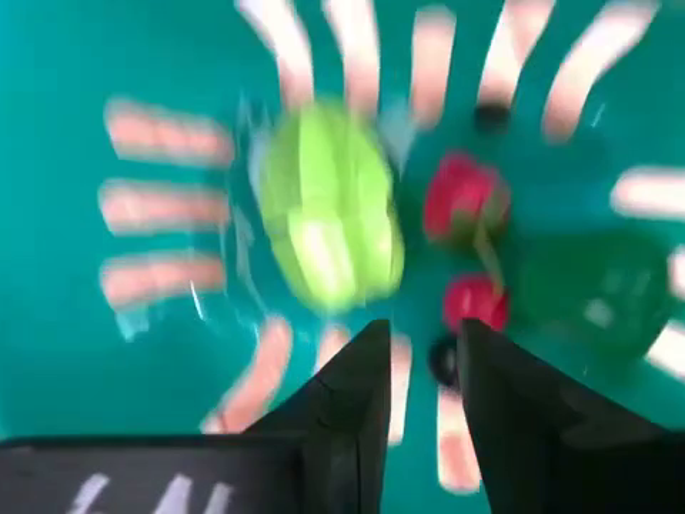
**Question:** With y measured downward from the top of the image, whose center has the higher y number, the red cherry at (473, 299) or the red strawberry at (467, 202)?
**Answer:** the red cherry

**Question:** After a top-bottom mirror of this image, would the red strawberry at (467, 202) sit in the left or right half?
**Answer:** right

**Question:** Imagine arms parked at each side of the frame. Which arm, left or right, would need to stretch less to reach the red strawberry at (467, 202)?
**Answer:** right

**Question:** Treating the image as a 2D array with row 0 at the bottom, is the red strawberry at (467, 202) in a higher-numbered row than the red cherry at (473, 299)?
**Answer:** yes

